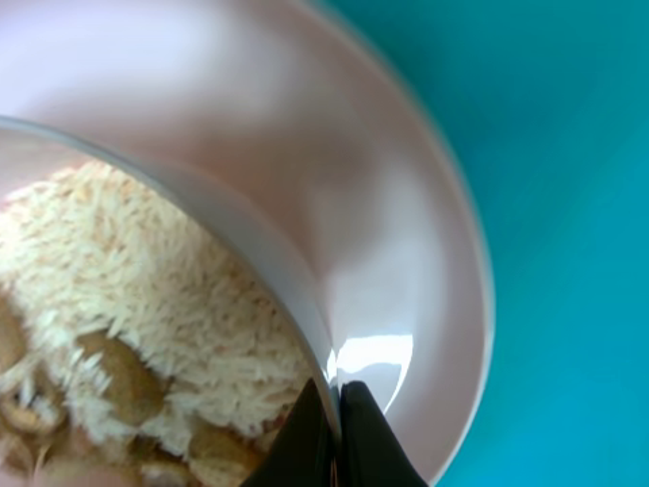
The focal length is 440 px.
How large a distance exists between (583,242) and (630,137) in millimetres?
29

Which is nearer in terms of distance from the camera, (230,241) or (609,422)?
(230,241)

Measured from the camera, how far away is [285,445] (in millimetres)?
65

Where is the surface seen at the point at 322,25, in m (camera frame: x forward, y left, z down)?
(0.104, 0.000, -0.052)

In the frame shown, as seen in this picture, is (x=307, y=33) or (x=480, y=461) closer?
(x=307, y=33)

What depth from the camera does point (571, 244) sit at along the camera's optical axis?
117mm

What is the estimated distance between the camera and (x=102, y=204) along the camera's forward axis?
0.117m

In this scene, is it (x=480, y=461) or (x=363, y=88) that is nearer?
(x=363, y=88)

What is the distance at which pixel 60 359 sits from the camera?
0.121 meters

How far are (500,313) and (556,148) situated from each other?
4.8 centimetres

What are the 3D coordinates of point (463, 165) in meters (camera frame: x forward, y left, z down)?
(0.113, -0.036, -0.020)

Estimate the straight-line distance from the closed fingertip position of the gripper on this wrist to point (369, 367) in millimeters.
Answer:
36

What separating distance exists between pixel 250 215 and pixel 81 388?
0.224 feet

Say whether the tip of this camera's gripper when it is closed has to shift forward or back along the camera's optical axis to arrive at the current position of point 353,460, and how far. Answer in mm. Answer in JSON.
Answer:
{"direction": "back", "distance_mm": 33}

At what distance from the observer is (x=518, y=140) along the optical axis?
4.32 inches

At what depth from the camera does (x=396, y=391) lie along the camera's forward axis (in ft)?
0.431

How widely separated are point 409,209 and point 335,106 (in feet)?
0.105

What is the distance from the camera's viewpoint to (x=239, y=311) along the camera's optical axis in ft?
0.389

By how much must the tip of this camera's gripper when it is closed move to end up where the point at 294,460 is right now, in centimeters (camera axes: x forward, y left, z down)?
(-3.5, 0.6, -0.4)

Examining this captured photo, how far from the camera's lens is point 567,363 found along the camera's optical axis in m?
0.129

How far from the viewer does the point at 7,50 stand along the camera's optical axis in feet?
0.350

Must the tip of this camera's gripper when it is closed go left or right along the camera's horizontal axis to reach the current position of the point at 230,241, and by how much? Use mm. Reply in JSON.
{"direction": "left", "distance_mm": 26}

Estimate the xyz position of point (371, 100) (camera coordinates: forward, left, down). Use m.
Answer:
(0.109, -0.012, -0.036)

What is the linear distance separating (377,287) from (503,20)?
7.3 centimetres
